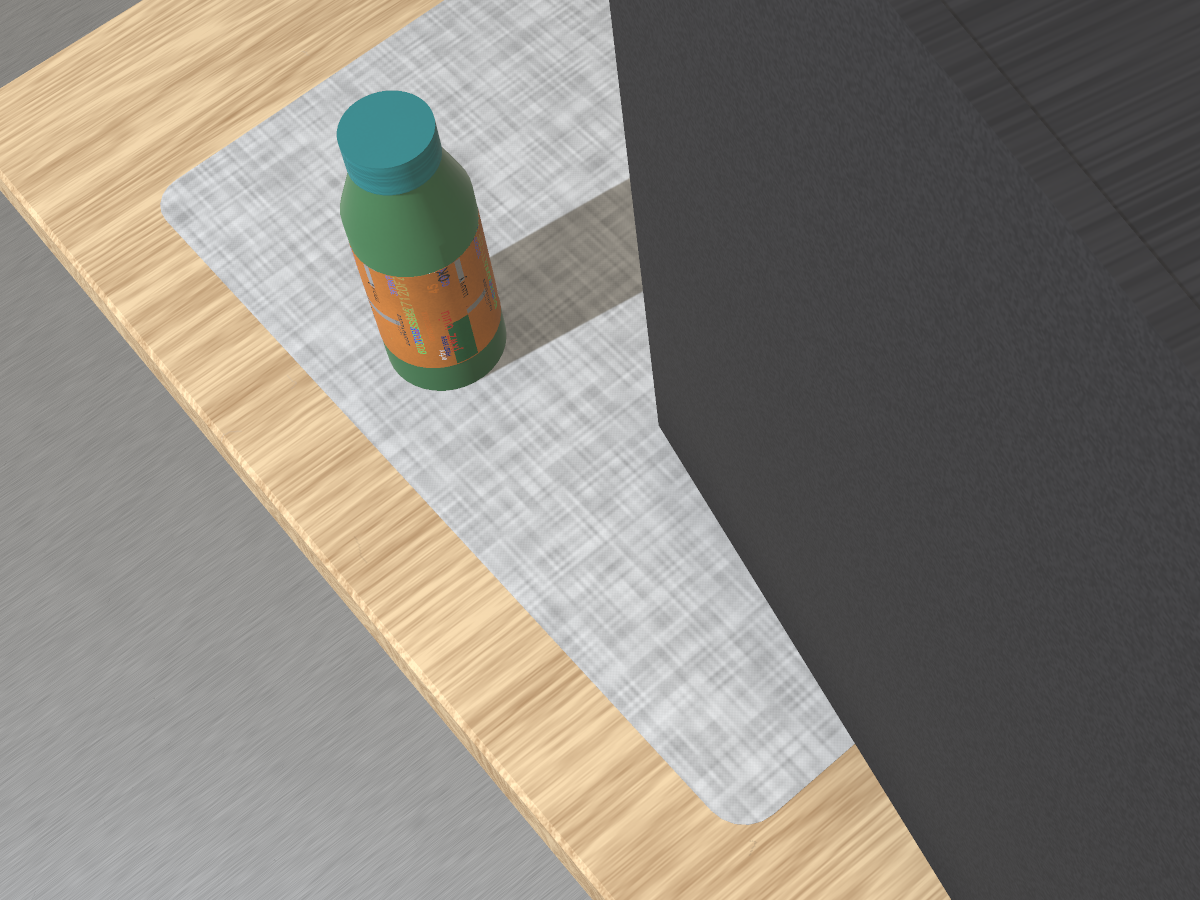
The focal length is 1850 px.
### Next: depth of the spot at x=720, y=485 minus depth of the spot at x=1007, y=867.
a: 113 millimeters b: 204 millimeters c: 63 millimeters
a

### Give the 3D distance separating the bottle @ x=418, y=244 and the spot at x=1012, y=61.
a: 74 millimeters b: 306 millimeters c: 621 millimeters d: 151 millimeters
b

### Roughly how far is the spot at x=681, y=407 from the spot at x=834, y=715 in the actual scene?
a: 205 millimeters b: 107 millimeters
b

### In terms of distance to the camera, which is greater: the spot at x=483, y=211 or the spot at x=681, y=407?
a: the spot at x=483, y=211 b: the spot at x=681, y=407
a

### Report the depth value at the bottle @ x=418, y=244.
a: 974 millimeters b: 574 millimeters
b

### Depth-wise, the spot at x=834, y=715 or the spot at x=1012, y=61: which comes first?
a: the spot at x=834, y=715 b: the spot at x=1012, y=61
b

### The spot at x=649, y=673 — depth?
a: 586 millimeters b: 229 millimeters c: 367 millimeters d: 938 millimeters
a

### how far is the spot at x=1007, y=867 from the spot at x=720, y=485 in real life
a: 161 millimeters b: 315 millimeters
a

